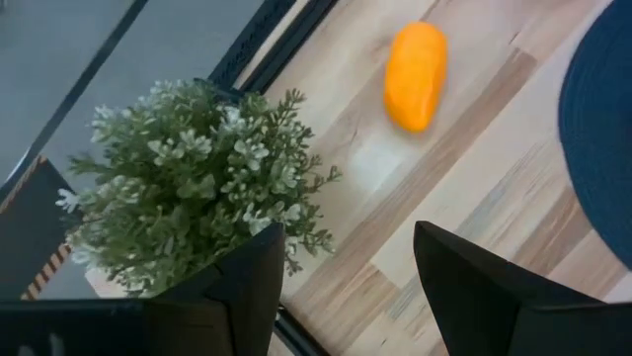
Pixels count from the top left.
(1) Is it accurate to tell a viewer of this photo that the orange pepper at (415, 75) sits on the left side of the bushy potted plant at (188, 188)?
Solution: no
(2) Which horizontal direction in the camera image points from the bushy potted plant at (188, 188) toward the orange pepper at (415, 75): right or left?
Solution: right
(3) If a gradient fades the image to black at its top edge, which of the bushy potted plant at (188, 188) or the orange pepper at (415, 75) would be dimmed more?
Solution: the orange pepper
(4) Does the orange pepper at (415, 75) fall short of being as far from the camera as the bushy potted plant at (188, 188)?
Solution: no
